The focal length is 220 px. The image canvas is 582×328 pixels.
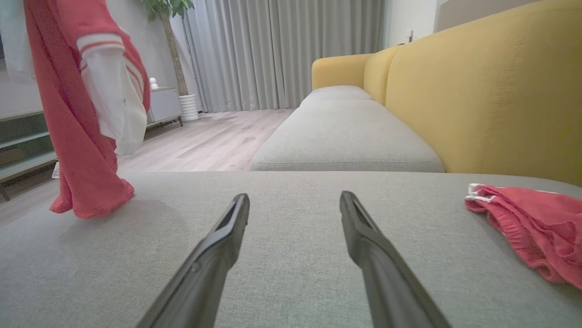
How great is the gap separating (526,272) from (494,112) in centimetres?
41.1

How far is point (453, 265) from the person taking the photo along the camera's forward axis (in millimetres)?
217

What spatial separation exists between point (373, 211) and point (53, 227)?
0.498 m

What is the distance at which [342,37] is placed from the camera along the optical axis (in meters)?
3.222

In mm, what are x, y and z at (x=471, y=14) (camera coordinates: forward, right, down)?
(1028, 871, -813)

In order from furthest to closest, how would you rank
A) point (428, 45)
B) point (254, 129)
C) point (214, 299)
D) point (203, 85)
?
1. point (203, 85)
2. point (254, 129)
3. point (428, 45)
4. point (214, 299)

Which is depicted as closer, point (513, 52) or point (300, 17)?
point (513, 52)

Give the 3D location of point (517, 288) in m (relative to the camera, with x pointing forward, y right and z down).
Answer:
(0.191, 0.204, 0.095)

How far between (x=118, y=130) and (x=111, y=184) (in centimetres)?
11.0

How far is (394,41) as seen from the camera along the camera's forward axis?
2.479 metres

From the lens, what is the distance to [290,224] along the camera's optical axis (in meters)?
0.290

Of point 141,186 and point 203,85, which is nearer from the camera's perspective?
point 141,186

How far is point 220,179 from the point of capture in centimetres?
45.3

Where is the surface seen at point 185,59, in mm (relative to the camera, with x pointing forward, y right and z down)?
(3564, -1710, -1976)

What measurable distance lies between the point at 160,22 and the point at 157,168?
2605 mm

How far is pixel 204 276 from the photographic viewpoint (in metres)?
0.067

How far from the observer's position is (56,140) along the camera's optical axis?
0.283 m

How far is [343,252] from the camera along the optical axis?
9.55 inches

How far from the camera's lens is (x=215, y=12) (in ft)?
10.974

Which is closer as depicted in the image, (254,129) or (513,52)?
(513,52)

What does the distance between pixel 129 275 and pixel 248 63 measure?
394.0 centimetres

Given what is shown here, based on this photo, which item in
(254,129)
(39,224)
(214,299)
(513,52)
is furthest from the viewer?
(254,129)

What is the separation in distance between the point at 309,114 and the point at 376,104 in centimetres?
46.9
